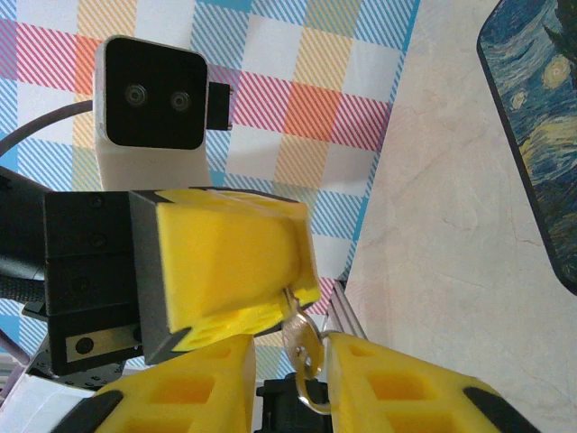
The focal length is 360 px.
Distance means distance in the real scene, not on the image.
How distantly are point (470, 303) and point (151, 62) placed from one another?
1.029 feet

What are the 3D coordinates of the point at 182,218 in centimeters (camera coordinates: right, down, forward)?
(-2.6, 0.0, 9.2)

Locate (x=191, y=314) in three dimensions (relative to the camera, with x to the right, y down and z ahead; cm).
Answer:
(-2.3, 2.4, 8.9)

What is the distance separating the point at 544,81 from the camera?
16.6 centimetres

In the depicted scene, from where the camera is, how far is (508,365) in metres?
0.262

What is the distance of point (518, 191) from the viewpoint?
280 mm

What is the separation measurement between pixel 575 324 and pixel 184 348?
9.52 inches

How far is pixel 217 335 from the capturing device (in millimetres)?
104

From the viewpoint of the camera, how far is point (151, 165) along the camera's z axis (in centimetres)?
15.3

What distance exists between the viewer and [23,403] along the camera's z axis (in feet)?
0.956

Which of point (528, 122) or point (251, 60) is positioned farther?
point (251, 60)

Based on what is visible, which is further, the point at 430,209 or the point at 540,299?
the point at 430,209

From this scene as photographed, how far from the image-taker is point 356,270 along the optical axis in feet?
2.002

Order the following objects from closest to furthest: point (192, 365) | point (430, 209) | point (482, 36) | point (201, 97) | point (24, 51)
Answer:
point (192, 365) < point (201, 97) < point (482, 36) < point (430, 209) < point (24, 51)

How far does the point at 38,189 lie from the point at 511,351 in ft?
1.096

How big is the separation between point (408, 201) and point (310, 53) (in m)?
0.310

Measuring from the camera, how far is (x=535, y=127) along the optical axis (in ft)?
0.544
